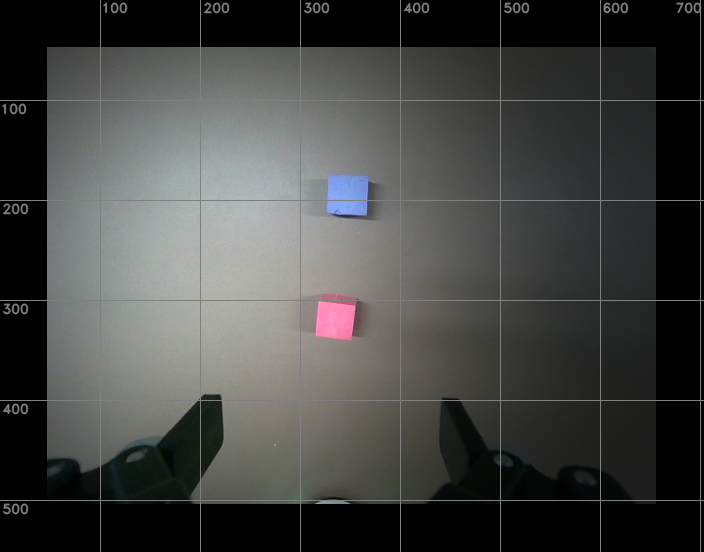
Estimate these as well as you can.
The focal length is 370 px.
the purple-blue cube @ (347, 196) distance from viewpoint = 22 inches
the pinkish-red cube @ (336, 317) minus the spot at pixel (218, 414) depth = 18 inches
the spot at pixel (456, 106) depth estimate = 24 inches
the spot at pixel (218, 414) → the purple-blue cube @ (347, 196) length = 18 inches
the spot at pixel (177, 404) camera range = 27 inches
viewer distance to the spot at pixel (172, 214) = 25 inches
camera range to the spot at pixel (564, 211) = 24 inches
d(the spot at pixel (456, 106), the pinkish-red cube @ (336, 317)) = 16 inches
